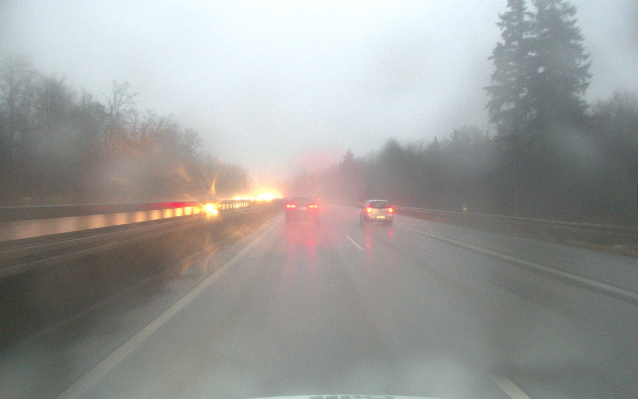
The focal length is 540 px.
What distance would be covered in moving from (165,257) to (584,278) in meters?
8.41

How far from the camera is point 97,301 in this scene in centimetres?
726

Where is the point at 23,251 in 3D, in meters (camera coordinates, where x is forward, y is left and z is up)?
(6.84, 3.83, -0.67)

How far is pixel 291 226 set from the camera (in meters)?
27.3

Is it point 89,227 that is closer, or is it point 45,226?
point 45,226

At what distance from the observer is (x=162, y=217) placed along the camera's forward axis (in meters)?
15.1

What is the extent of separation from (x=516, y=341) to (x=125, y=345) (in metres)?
4.17

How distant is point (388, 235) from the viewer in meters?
29.5

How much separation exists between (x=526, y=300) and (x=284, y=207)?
781 inches

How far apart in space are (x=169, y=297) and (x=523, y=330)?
535 centimetres

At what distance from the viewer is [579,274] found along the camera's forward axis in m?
11.1

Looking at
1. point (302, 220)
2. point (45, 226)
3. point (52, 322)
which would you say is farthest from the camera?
point (302, 220)

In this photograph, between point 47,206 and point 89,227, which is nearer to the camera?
point 47,206

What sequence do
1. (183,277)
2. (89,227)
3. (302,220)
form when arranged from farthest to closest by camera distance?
(302,220) > (183,277) > (89,227)

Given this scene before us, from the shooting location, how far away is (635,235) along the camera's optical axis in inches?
635

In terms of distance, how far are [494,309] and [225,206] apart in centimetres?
2066

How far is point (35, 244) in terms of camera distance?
8.51 meters

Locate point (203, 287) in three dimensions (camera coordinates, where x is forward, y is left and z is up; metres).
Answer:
(9.25, 2.08, -1.49)

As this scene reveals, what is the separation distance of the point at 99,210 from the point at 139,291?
186 cm

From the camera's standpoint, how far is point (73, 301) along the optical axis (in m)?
6.61

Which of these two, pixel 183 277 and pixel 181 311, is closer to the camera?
pixel 181 311

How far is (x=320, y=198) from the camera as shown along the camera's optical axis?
27.5 metres

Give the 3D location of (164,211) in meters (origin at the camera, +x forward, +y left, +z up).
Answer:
(15.16, 4.51, -0.42)
